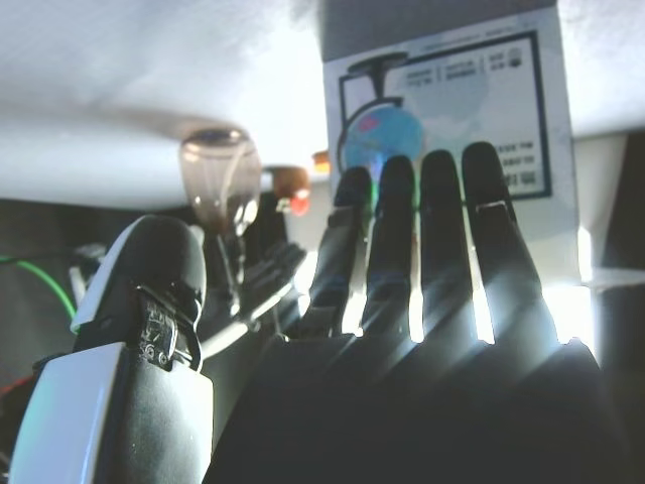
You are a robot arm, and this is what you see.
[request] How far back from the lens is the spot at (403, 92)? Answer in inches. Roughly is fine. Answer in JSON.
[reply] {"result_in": 8}
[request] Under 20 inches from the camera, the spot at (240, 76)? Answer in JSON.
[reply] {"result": true}
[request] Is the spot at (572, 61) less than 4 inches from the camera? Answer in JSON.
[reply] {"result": false}
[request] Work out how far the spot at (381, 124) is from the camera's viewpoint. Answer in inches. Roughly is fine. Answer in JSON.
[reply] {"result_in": 8}
